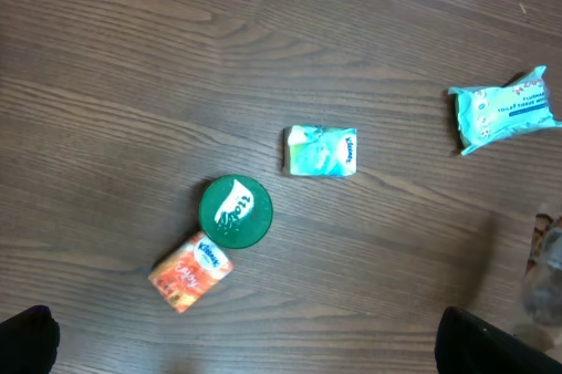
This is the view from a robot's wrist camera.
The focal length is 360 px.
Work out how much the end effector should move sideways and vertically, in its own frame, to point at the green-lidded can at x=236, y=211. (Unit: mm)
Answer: 5 millimeters right; 72 millimeters down.
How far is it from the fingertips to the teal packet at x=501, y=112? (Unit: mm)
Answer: Approximately 439 millimeters.
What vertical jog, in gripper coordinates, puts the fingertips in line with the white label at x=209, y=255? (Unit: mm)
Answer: 139 millimeters down.
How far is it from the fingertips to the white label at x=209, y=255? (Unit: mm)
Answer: Approximately 273 millimeters.
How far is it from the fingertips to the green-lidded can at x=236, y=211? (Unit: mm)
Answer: Approximately 213 millimeters.
